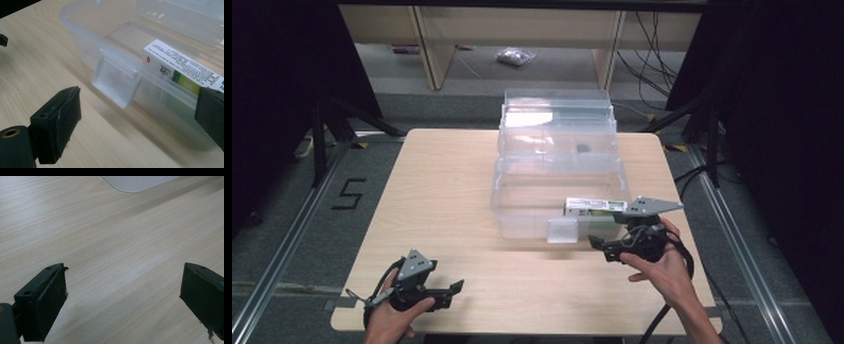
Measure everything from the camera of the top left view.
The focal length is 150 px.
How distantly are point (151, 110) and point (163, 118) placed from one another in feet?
0.073

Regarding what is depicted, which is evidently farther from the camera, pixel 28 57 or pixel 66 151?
pixel 28 57

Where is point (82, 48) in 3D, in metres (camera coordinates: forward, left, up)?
(0.279, 0.052, 0.064)

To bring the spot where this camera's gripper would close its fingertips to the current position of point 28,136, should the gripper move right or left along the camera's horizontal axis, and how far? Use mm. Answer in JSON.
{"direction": "left", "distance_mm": 50}

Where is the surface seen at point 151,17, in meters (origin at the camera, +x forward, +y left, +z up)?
(0.383, -0.102, 0.172)

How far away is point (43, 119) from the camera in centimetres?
6.5

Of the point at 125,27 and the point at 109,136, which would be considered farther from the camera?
the point at 125,27

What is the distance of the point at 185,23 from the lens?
333mm

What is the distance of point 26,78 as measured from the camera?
0.325 m

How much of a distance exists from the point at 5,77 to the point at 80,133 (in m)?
0.216

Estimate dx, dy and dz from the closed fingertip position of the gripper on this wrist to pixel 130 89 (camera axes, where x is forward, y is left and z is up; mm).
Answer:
(76, -6, 2)

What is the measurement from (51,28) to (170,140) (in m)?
0.392

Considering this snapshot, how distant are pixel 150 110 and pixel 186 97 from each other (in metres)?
0.097

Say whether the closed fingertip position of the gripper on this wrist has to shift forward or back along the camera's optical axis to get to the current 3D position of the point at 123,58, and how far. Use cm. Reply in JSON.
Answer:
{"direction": "forward", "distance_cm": 7.2}

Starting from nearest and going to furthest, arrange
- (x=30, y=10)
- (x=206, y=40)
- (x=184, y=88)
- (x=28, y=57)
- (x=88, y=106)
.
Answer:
(x=184, y=88) < (x=88, y=106) < (x=206, y=40) < (x=28, y=57) < (x=30, y=10)

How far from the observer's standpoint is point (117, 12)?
0.354 m

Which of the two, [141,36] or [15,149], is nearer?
[15,149]

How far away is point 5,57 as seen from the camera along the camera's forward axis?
0.374 metres

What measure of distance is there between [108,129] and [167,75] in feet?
0.409

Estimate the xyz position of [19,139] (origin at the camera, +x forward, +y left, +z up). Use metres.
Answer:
(0.060, 0.035, -0.021)

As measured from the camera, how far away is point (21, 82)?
0.322 m

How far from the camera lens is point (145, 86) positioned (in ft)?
0.667

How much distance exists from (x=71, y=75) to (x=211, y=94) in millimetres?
271

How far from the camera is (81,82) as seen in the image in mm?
300

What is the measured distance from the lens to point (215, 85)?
147 mm

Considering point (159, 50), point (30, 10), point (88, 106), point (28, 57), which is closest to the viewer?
point (159, 50)

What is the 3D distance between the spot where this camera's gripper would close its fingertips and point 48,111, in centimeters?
6.2
